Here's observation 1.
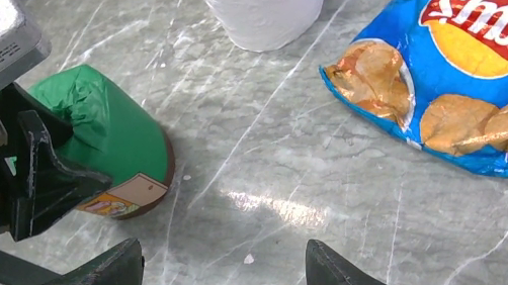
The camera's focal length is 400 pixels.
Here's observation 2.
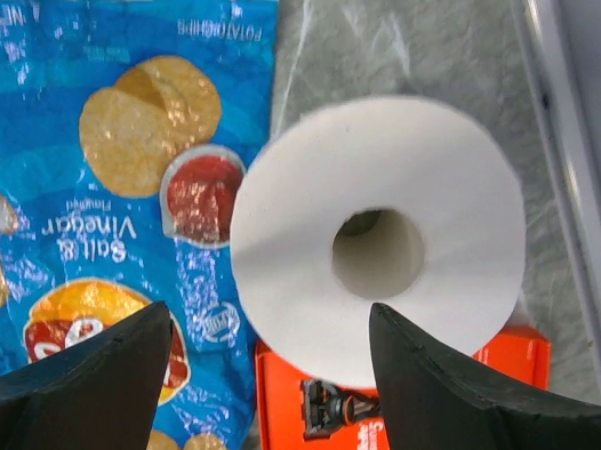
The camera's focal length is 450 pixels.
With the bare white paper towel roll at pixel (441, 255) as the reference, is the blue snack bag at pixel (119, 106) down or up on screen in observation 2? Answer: Up.
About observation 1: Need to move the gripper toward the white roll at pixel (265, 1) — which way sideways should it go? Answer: Right.
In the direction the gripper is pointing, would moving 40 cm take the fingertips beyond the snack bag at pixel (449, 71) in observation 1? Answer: Yes.
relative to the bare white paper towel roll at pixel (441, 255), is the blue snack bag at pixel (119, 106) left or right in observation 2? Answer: Left.
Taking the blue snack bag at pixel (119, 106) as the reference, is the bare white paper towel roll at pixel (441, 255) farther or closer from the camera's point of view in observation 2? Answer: Closer.
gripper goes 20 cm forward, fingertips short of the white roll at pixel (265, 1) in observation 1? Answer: Yes.
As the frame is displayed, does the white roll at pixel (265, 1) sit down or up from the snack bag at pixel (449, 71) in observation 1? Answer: Up.
